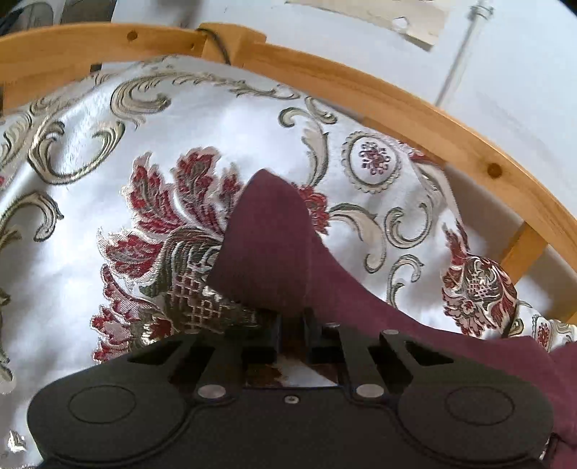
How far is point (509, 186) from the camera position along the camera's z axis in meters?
0.267

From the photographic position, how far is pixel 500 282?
0.896 feet

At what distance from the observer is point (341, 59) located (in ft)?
1.374

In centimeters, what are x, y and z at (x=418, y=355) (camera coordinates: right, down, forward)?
(4.2, 3.5, 7.7)

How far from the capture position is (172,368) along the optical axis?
6.6 centimetres

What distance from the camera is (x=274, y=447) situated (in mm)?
42

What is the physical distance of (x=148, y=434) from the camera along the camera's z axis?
40 mm

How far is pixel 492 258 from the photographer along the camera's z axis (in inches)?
12.15

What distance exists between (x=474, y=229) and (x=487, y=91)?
0.755 ft

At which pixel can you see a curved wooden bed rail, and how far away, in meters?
(414,119), 0.325 meters

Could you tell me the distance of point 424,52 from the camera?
1.062 ft

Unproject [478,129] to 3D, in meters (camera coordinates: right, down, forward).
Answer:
(0.294, -0.189, 0.319)

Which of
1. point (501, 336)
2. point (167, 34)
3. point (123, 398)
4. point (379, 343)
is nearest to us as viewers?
point (123, 398)

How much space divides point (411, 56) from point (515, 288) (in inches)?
16.20

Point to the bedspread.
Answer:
[90, 224]

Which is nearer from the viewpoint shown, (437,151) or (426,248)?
(426,248)

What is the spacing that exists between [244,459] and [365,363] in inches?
1.83

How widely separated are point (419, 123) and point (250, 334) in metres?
0.368

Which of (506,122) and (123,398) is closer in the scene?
(123,398)
